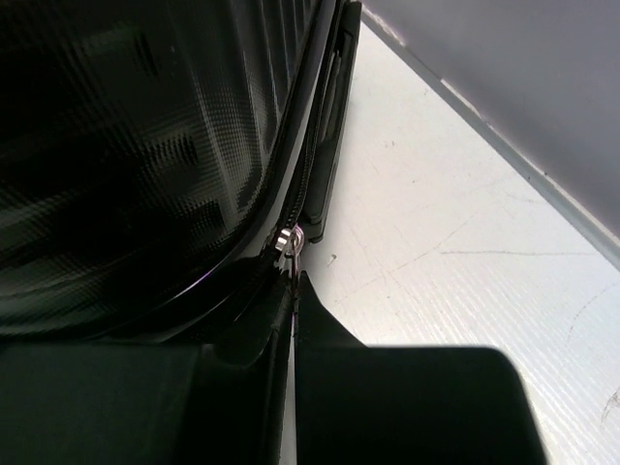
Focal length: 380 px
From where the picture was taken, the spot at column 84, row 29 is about 6.6 centimeters away.
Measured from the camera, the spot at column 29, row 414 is 3.0 centimeters away.
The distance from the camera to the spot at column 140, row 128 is 8.1 centimeters.
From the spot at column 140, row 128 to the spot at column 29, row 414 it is 6.5 centimeters.
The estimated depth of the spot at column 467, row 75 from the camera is 35.4 centimeters.
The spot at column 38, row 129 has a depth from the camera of 6.9 centimeters.
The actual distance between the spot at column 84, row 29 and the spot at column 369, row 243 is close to 21.8 centimeters.
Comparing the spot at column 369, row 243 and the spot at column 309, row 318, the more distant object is the spot at column 369, row 243.
